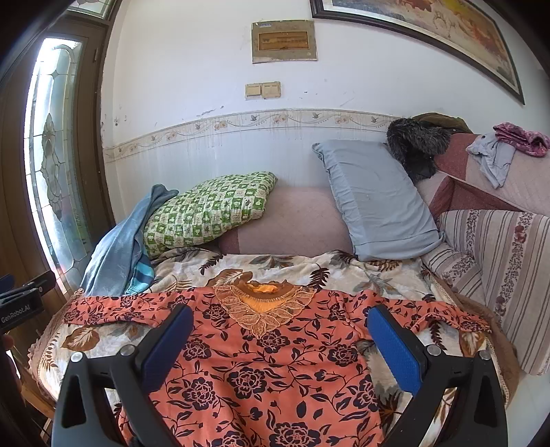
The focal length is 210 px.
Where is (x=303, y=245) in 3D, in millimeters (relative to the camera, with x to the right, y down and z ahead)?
(93, 14, 802)

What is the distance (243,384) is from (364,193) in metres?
0.693

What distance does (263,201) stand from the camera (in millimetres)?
739

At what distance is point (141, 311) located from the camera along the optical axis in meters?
0.498

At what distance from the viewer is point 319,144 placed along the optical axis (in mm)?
876

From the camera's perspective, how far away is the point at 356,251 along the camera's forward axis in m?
0.698

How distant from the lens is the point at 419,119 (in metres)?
0.700

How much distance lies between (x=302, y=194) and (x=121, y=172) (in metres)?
1.164

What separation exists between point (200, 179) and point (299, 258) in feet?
2.288

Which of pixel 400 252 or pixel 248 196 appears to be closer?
pixel 400 252

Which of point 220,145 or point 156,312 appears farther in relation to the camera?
point 220,145

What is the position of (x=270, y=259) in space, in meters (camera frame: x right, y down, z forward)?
(-0.029, 0.062, 0.743)

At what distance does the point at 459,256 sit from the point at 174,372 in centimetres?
92.2

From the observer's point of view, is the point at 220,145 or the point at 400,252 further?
the point at 220,145

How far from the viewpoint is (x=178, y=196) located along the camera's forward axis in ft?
2.724

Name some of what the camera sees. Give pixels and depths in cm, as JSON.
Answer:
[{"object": "orange floral blouse", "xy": [261, 364], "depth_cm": 37.6}]

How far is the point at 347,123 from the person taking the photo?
0.882 metres

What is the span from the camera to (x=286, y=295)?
1.911 ft
